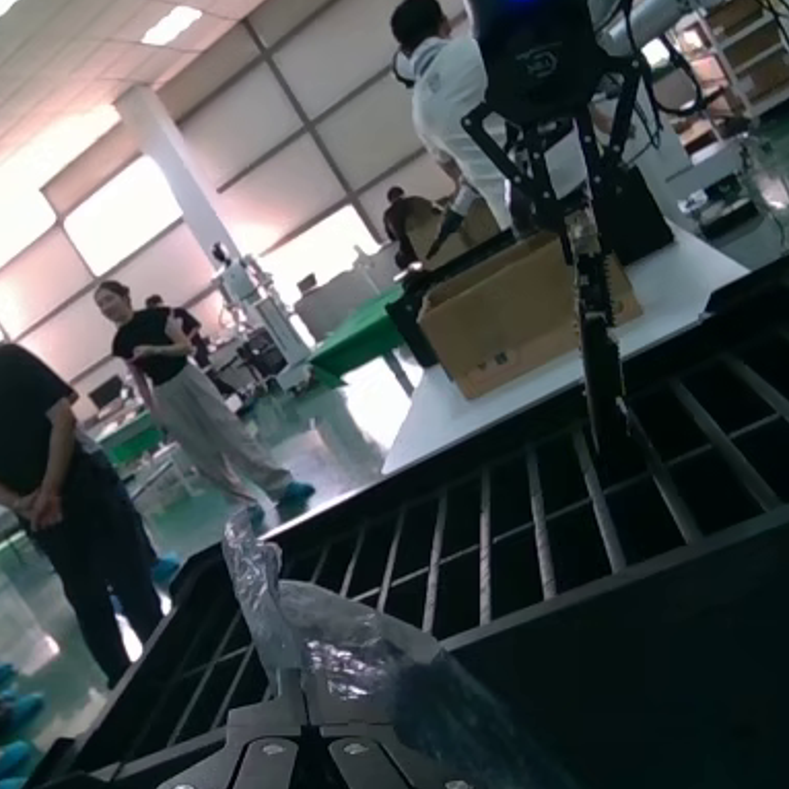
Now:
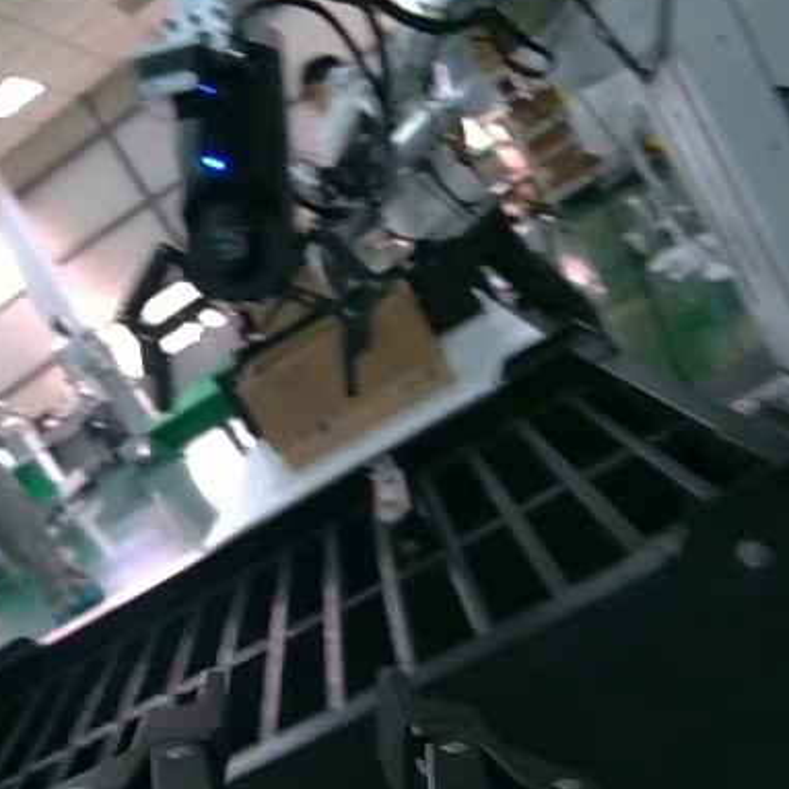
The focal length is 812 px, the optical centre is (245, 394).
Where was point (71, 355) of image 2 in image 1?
[229, 282]
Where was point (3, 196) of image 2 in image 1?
[165, 125]
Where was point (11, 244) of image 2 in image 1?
[170, 172]
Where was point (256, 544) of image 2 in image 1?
[455, 462]
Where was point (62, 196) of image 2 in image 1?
[222, 124]
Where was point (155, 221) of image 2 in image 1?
[313, 146]
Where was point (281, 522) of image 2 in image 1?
[480, 442]
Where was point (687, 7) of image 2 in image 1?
out of view
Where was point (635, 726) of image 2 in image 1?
out of view
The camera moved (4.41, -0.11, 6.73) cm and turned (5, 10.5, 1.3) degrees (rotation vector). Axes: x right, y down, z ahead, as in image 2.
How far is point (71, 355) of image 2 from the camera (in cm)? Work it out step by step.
Same point in image 1: (229, 282)
Lens distortion: small
Corrected for the turn = (229, 282) rotated by (-5, -10.5, -1.3) degrees = (77, 354)
Shift in x = 77 - 71 = 6 px, too small to triangulate
Depth by eye: about 640.1 cm
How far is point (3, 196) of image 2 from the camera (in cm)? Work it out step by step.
Same point in image 1: (165, 125)
Lens distortion: small
Corrected for the turn = (165, 125) rotated by (-5, -10.5, -1.3) degrees = (9, 197)
Shift in x = 9 - 3 = 6 px, too small to triangulate
Depth by eye: about 692.2 cm
